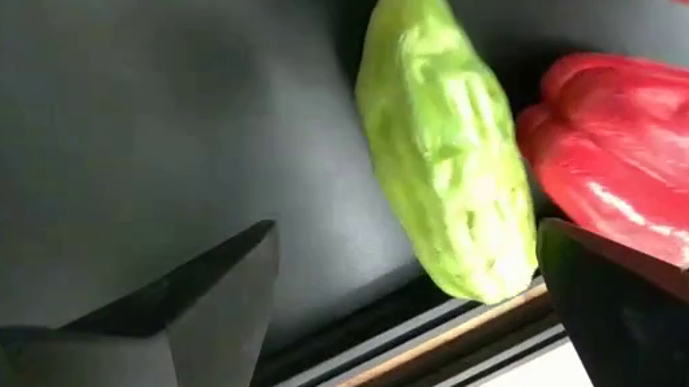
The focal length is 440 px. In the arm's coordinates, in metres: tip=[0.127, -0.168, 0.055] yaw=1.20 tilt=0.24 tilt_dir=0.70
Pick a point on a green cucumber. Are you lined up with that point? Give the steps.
Green cucumber: pixel (447, 176)
Spot straight below the gripper: (385, 176)
Error right in the image ≈ 0.016 m
Error up in the image ≈ 0.005 m
Image right, in the arm's axes = (cos(yaw), sin(yaw)) = (cos(1.20), sin(1.20)) = (0.362, 0.932)
Image up, in the arm's axes = (-sin(yaw), cos(yaw)) = (-0.932, 0.362)
Move = error right * image right + error up * image up = 0.016 * (0.362, 0.932) + 0.005 * (-0.932, 0.362) = (0.001, 0.017) m
Goal = tip + move = (0.127, -0.168) + (0.001, 0.017) = (0.128, -0.151) m
Length of the move = sqrt(0.001^2 + 0.017^2) = 0.017 m
Lined up (within 0.02 m)? 0.017 < 0.02, so yes
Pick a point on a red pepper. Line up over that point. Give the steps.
Red pepper: pixel (662, 183)
Spot straight below the gripper: (385, 176)
Error right in the image ≈ 0.090 m
Error up in the image ≈ -0.003 m
Image right, in the arm's axes = (cos(yaw), sin(yaw)) = (cos(1.20), sin(1.20)) = (0.362, 0.932)
Image up, in the arm's axes = (-sin(yaw), cos(yaw)) = (-0.932, 0.362)
Move = error right * image right + error up * image up = 0.090 * (0.362, 0.932) + (-0.003) * (-0.932, 0.362) = (0.035, 0.083) m
Goal = tip + move = (0.127, -0.168) + (0.035, 0.083) = (0.162, -0.085) m
Length of the move = sqrt(0.035^2 + 0.083^2) = 0.090 m
Lined up to begin with (within 0.02 m)? 0.090 >= 0.02, so no
